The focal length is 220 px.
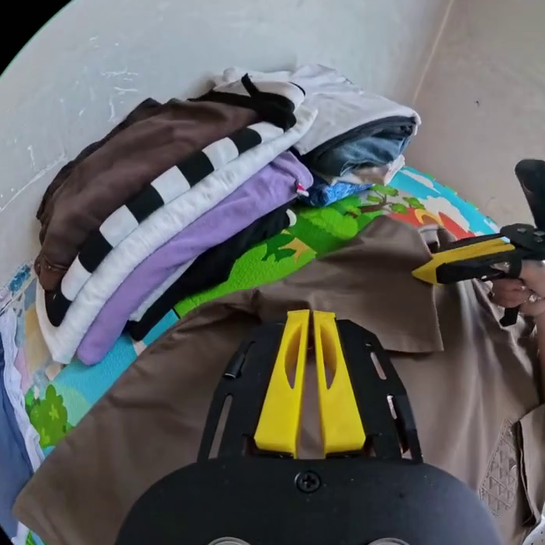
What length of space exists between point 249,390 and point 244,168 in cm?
27.6

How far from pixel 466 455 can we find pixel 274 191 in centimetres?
44.3

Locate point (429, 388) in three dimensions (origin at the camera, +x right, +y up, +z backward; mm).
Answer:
(191, -138, -194)

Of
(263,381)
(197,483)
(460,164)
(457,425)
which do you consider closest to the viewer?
(197,483)

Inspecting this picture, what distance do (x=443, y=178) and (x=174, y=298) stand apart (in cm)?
168.2

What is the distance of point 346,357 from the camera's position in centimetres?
8.1

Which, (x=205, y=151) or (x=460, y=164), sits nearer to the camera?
(x=205, y=151)

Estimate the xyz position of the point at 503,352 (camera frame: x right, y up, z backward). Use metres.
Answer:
(0.386, -0.120, -0.210)

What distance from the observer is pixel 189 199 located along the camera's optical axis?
0.250 meters

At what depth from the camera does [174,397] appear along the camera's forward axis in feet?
0.654

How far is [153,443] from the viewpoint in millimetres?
167

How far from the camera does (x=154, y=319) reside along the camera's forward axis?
0.845ft

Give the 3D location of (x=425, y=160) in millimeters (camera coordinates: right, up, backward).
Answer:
(984, 822, -1156)

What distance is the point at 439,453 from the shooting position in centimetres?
14.0

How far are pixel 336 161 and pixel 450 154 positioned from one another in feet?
4.440

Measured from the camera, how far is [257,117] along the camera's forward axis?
0.923 ft

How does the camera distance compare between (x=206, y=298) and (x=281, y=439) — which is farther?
(x=206, y=298)

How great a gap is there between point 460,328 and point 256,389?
0.339 meters

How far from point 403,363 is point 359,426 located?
0.716 feet

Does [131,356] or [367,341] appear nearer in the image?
[367,341]

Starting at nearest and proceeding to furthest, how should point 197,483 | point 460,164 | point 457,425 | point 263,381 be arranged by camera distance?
point 197,483
point 263,381
point 457,425
point 460,164

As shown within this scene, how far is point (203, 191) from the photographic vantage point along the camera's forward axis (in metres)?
0.258

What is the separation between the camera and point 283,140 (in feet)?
0.959
